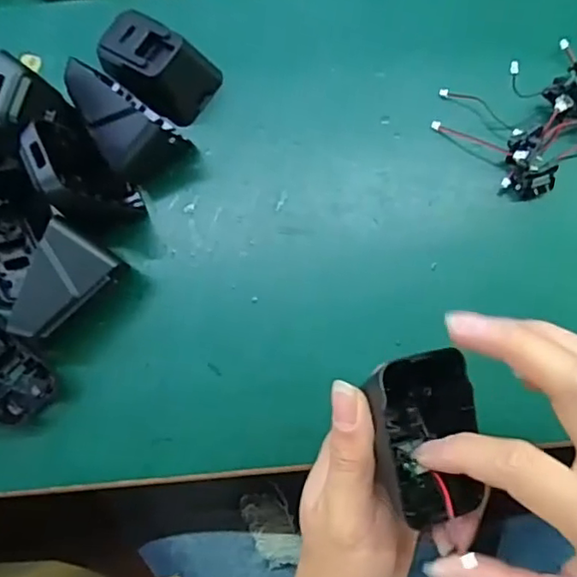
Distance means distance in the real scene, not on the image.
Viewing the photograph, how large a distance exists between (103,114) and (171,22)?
88 millimetres

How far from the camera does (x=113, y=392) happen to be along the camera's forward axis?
1.200 ft

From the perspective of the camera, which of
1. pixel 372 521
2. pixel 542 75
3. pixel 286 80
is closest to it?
pixel 372 521

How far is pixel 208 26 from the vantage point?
1.323 feet

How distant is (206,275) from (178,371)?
0.06 metres

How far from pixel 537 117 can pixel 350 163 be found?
0.12 m

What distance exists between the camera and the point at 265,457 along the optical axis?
34.7 centimetres

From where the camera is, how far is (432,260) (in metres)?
0.35

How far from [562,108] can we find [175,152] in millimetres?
232

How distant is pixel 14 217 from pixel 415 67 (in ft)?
0.81

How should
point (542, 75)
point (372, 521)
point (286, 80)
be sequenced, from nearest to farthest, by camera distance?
point (372, 521) → point (542, 75) → point (286, 80)

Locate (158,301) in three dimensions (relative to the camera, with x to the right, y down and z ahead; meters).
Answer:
(-0.075, 0.010, 0.375)

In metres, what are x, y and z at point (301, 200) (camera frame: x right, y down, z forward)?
(0.010, -0.052, 0.372)

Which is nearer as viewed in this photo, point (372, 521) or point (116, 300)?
point (372, 521)

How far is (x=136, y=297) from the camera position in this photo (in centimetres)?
37.7

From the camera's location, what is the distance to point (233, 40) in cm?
40.0

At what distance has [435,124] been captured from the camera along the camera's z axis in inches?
14.33

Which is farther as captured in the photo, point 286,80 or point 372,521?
point 286,80

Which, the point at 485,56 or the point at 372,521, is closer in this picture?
the point at 372,521

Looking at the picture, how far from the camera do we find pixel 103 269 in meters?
0.35

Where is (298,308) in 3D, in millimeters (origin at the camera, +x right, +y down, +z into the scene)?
(8, 13, 360)

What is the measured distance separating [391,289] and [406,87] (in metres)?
0.12

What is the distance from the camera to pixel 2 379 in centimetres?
37.5
